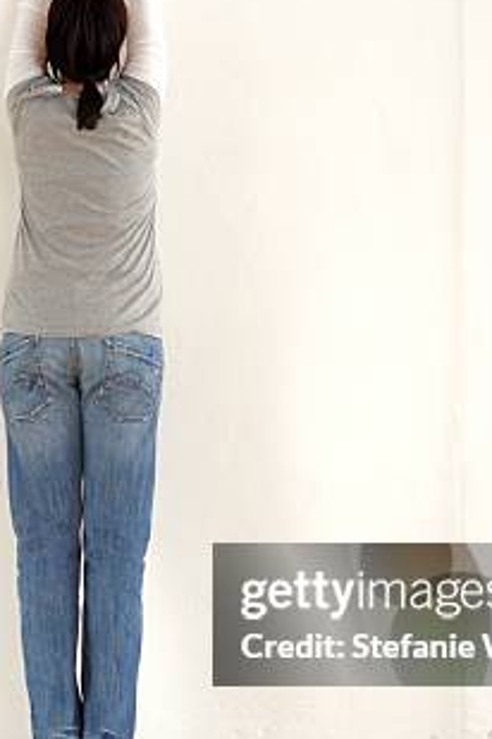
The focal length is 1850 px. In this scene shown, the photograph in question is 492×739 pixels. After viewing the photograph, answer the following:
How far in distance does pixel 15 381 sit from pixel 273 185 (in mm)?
737

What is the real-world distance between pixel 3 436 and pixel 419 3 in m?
1.32

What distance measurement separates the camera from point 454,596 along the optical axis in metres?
4.05

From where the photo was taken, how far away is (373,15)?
408cm

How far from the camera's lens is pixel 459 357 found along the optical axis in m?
4.07

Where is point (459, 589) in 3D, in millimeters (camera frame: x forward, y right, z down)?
(4054, 470, 483)

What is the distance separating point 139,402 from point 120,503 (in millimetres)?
211

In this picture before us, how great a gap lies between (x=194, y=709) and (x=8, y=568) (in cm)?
51

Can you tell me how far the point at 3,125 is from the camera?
4066 mm

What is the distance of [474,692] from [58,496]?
3.30 feet

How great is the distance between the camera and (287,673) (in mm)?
4058

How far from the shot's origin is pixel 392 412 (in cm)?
408

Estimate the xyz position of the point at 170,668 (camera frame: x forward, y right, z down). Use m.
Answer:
(4.07, -0.16, 0.65)

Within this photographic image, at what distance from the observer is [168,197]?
13.4ft

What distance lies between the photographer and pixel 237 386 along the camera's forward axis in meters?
4.08

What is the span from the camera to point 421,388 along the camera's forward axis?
4.08 m

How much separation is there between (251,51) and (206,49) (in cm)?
10

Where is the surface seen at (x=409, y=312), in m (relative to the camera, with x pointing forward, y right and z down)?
(4.08, 0.36, -0.13)
